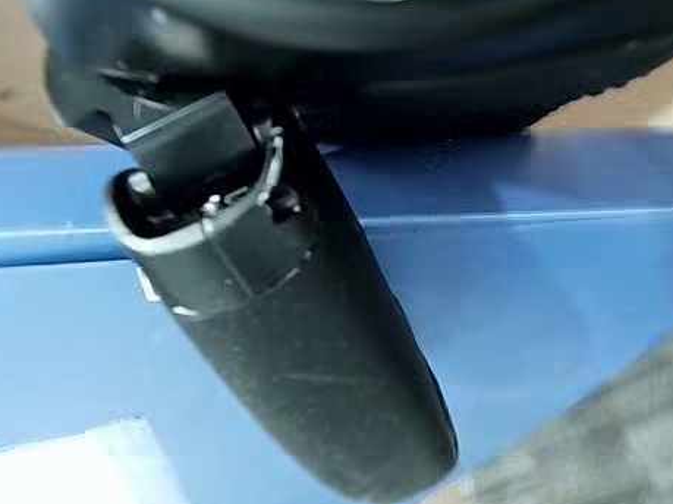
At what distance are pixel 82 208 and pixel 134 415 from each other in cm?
6.4

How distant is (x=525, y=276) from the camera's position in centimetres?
10.5

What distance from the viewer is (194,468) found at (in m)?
0.14

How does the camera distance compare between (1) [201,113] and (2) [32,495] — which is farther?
(2) [32,495]

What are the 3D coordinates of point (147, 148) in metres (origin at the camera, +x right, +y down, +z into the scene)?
(-0.024, -0.013, 0.060)

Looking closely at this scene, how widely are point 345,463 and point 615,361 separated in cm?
10.1

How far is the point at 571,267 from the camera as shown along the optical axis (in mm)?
105

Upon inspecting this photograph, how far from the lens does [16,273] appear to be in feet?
0.30

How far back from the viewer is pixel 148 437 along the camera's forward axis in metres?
0.13

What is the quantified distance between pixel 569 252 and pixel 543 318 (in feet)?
0.07

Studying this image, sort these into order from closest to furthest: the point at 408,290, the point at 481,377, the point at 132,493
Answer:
the point at 408,290, the point at 481,377, the point at 132,493

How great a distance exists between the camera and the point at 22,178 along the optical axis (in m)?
0.09

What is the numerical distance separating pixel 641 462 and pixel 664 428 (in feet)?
0.19

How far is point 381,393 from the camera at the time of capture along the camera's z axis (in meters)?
0.07

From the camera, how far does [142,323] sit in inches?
4.02

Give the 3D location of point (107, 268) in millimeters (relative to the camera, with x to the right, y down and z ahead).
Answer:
(-45, 3, 92)

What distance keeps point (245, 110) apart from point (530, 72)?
0.132 ft

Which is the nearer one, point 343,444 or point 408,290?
point 343,444

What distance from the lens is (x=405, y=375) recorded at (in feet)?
0.24

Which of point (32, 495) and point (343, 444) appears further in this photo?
point (32, 495)

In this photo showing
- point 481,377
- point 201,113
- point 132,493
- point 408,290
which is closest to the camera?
point 201,113

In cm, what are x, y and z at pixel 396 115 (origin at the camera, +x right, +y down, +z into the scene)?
(1.1, -2.5, 8.2)

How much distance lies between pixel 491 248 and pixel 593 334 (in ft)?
0.17
